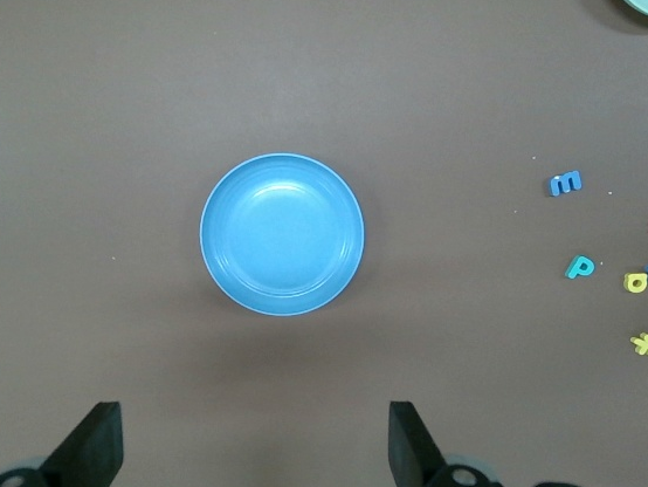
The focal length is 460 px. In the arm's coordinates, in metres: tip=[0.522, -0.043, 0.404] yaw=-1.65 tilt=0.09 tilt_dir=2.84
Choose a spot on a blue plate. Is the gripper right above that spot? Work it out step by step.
Blue plate: pixel (283, 228)
Going straight down, the gripper lands at: (283, 235)
Error right in the picture ≈ 0.000 m
Error up in the picture ≈ 0.007 m
Picture right, in the arm's axes = (cos(yaw), sin(yaw)) = (cos(-1.65), sin(-1.65)) = (-0.079, -0.997)
Picture up, in the arm's axes = (-sin(yaw), cos(yaw)) = (0.997, -0.079)
Move = error right × picture right + error up × picture up = 0.000 × (-0.079, -0.997) + 0.007 × (0.997, -0.079) = (0.007, -0.001) m
New position = tip + move = (0.522, -0.043) + (0.007, -0.001) = (0.529, -0.044) m
Length of the move = √(0.007² + (-0.001)²) = 0.007 m
Lined up (within 0.02 m)? 0.007 < 0.02, so yes
